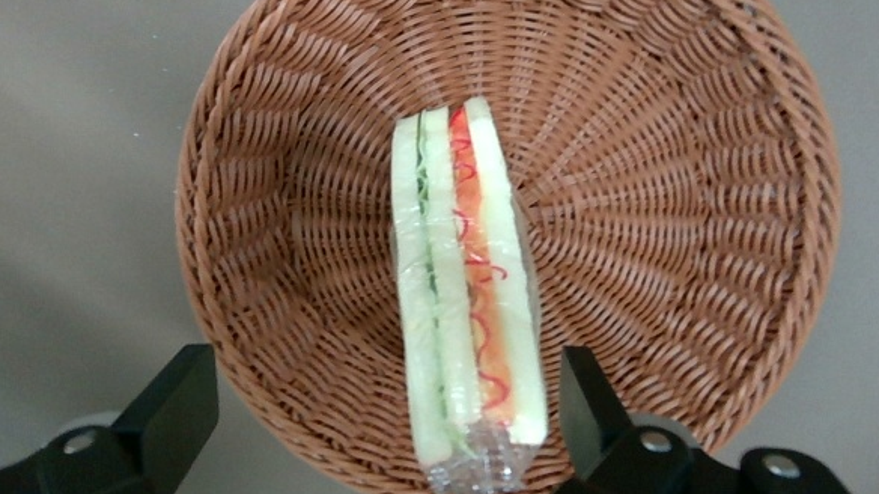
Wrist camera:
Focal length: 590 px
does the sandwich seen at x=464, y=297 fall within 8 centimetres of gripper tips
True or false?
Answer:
True
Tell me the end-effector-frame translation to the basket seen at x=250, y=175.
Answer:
3.0 inches left, 1.1 inches up, 4.9 inches forward
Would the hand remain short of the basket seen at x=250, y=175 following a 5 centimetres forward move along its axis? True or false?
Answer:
True
